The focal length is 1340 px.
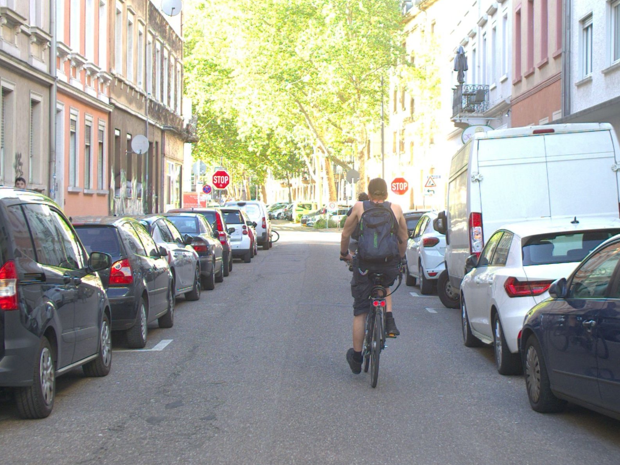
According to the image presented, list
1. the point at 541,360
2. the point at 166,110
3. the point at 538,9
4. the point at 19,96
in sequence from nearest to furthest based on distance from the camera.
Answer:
the point at 541,360
the point at 19,96
the point at 538,9
the point at 166,110

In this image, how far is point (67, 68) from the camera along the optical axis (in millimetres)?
30901

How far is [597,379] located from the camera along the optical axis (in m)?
8.96

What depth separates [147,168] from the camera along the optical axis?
4551cm

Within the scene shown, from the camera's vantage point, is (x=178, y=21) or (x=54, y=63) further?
(x=178, y=21)

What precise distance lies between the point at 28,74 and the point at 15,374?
19.1 metres

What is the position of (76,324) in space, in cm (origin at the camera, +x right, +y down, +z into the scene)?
(-184, 72, 1061)

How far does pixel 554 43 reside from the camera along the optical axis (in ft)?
112

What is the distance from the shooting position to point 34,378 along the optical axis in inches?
366

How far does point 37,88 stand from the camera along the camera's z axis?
28349 millimetres

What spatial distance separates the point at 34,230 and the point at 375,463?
332 cm

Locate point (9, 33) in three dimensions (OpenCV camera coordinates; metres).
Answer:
(-5.75, -3.79, 25.76)

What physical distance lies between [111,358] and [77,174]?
21.3 m

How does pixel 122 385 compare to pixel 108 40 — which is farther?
pixel 108 40

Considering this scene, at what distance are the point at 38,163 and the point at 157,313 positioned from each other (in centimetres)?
1429

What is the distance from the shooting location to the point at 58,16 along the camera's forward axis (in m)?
30.5

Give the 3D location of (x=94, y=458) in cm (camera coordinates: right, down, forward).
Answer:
(-132, 137, 821)

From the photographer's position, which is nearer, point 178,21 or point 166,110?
point 166,110

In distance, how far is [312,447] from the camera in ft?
27.8

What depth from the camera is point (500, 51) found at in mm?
45134

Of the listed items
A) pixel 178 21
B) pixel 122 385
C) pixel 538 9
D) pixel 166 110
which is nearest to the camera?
pixel 122 385

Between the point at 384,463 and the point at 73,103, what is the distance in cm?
2530

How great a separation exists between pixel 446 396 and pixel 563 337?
4.97 ft
